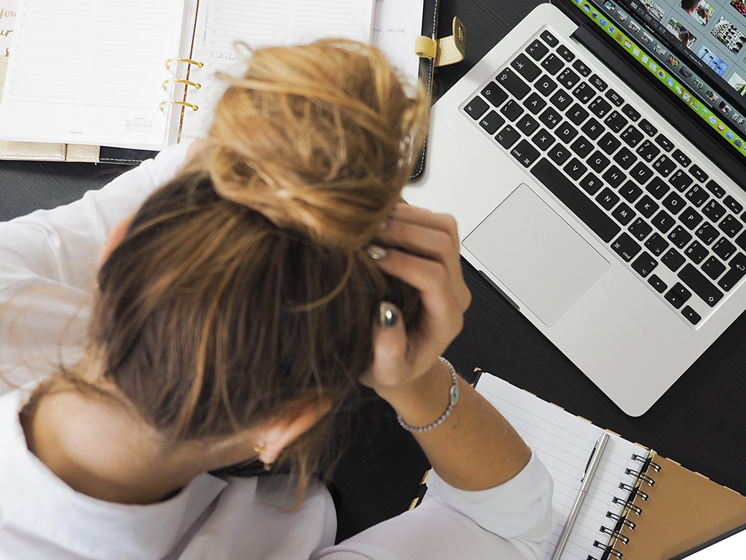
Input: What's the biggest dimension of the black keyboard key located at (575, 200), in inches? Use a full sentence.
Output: Along its longest axis, the black keyboard key located at (575, 200) measures 3.6 in.
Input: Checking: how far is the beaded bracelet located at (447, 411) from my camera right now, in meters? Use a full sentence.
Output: The beaded bracelet located at (447, 411) lies at roughly 0.523 m from the camera.
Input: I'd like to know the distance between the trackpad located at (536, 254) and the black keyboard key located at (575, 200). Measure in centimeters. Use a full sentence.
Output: The actual distance between the trackpad located at (536, 254) and the black keyboard key located at (575, 200) is close to 5.8 cm.
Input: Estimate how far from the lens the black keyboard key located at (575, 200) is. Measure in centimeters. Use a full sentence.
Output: In this image, the depth of the black keyboard key located at (575, 200) is roughly 60.9 cm.
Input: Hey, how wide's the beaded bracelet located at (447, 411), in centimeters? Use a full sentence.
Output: For the beaded bracelet located at (447, 411), the width is 5.2 cm.
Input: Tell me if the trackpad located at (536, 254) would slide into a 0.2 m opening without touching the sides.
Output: yes
